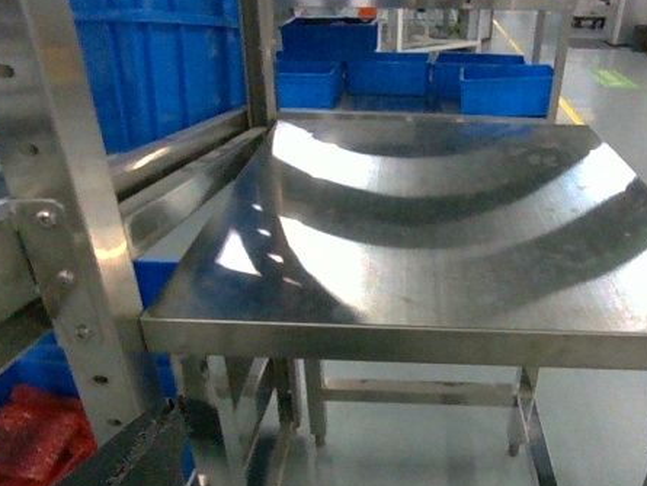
What's the spatial distance between pixel <420, 331> and pixel <465, 280>?
A. 4 in
B. 2 in
A. 4 in
I'm trying to figure out if pixel <585, 307> or pixel <316, 424> is closer to the camera. Which?
A. pixel <316, 424>
B. pixel <585, 307>
B. pixel <585, 307>
Tell me how far it is between pixel <367, 262> and pixel <275, 88>.
A. 22 in
B. 35 in
A. 22 in
Is pixel <367, 262> nearer to the camera than pixel <194, 204>, or the other way round?
A. pixel <367, 262>
B. pixel <194, 204>
A. pixel <367, 262>
Is pixel <465, 280> less than 14 in out from the lens?
A. Yes
B. No
B. No
quick q: pixel <275, 88> under 50 in from the cam?
A. No
B. Yes
B. Yes
